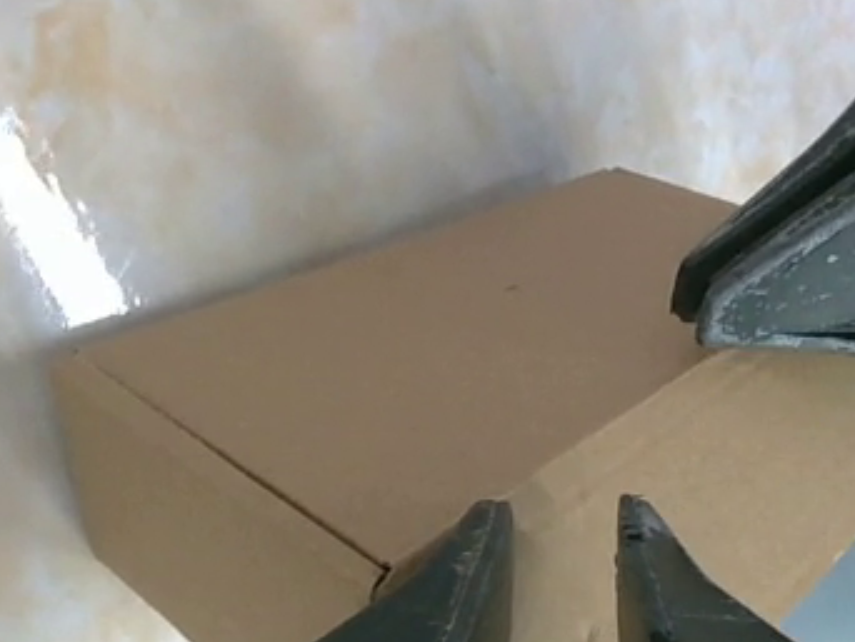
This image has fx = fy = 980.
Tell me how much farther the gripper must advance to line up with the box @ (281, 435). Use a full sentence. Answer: The box @ (281, 435) lies ahead of the gripper tips, along the gripper axis, by 2.3 cm.
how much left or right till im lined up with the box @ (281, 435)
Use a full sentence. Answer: The side offset from the fingertips to the box @ (281, 435) works out to 4.9 cm left.
